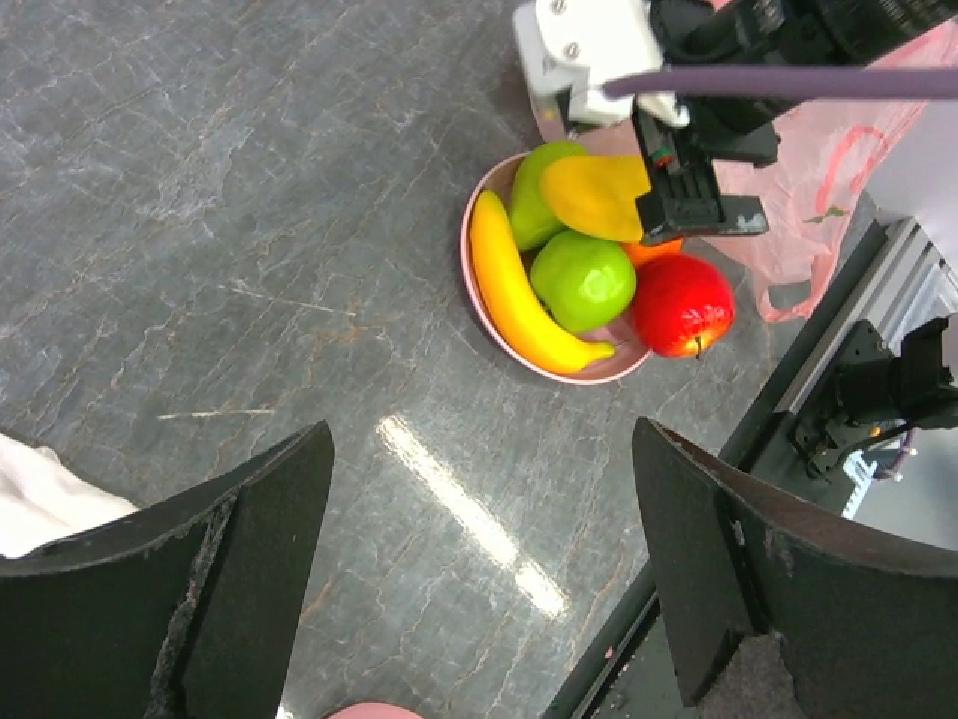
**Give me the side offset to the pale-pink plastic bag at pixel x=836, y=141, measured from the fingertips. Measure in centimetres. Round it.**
26 right

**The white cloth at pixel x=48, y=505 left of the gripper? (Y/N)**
Y

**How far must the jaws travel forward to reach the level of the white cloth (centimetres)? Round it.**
6

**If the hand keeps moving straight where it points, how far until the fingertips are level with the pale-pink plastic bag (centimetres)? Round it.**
32

